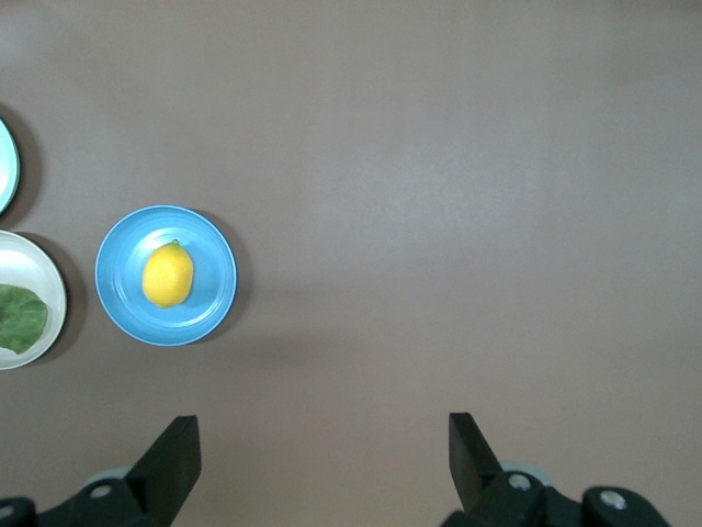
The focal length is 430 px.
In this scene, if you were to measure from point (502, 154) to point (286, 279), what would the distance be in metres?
0.36

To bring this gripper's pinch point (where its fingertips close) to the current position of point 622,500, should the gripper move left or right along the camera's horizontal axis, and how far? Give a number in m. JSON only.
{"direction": "right", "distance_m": 0.071}

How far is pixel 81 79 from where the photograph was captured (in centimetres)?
60.7

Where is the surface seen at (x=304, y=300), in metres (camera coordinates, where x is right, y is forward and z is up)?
(-0.073, 0.625, -0.051)

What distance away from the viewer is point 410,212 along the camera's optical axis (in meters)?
0.61

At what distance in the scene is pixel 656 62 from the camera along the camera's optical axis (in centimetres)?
59.6

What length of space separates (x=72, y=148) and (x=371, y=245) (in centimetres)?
45.8

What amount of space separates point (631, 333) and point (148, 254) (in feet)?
2.35

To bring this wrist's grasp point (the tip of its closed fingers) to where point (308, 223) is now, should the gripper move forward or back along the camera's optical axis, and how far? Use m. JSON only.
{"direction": "forward", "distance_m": 0.454}

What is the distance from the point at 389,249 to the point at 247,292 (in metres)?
0.22

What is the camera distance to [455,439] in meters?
0.14

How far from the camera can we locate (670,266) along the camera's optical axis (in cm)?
61.5

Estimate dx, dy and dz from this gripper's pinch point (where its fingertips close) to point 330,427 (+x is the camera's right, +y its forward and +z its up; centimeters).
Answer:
(-2.4, 47.3, -18.4)

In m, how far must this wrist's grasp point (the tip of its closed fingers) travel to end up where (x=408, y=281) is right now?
0.47

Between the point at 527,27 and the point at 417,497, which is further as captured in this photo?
the point at 417,497

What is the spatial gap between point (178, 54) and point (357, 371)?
0.53m

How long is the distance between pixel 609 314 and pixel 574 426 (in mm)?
176

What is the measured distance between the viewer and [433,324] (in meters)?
0.62

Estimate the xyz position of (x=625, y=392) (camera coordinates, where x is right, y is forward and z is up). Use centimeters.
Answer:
(40.7, 62.8, -19.0)

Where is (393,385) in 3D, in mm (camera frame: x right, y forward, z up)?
(59, 632, -180)

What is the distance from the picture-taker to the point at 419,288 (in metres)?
0.62

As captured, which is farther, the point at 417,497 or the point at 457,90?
the point at 417,497

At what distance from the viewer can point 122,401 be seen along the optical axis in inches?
25.12

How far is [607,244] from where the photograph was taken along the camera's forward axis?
61.4cm

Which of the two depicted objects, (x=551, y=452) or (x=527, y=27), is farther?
(x=551, y=452)
